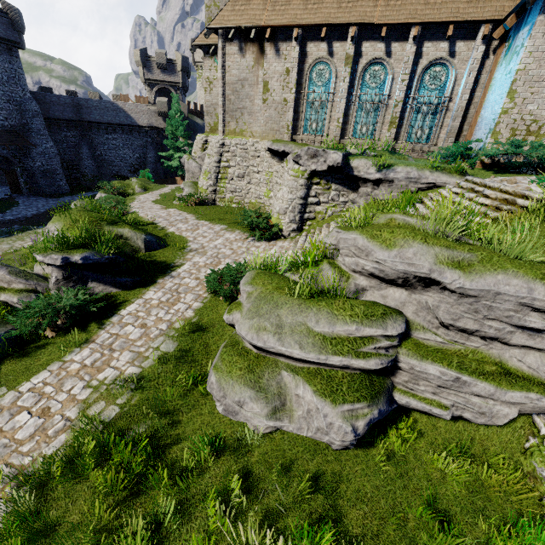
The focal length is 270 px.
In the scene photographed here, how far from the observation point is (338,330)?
4.86m

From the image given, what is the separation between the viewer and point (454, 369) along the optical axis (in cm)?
490

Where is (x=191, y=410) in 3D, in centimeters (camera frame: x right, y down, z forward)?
(-180, 307, 604)

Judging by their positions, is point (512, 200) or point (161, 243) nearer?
point (512, 200)

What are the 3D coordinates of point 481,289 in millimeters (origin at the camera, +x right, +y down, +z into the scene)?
(3548, 296, 4625)

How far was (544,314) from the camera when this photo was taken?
4492 mm

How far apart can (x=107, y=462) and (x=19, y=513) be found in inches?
46.0

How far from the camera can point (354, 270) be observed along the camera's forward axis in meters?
6.02

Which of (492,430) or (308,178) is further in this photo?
(308,178)

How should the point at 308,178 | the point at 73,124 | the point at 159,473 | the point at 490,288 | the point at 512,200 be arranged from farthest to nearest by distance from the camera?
the point at 73,124 → the point at 308,178 → the point at 512,200 → the point at 159,473 → the point at 490,288

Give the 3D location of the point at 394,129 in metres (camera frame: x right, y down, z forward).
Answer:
(6.81, -7.95, 15.19)

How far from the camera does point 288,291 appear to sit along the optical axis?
5762 mm

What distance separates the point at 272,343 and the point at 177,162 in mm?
34960

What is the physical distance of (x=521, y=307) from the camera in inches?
179

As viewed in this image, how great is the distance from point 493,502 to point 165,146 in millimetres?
44117

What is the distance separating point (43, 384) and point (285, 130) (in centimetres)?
1685

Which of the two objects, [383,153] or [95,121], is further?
[95,121]

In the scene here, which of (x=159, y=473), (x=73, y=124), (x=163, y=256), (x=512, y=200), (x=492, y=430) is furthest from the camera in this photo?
(x=73, y=124)

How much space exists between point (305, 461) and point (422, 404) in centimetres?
247

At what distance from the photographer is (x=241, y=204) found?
18906mm

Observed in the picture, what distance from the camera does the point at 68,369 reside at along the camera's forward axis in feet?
21.0

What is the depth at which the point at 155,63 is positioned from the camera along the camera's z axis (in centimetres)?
3731

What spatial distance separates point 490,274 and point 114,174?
45.7m
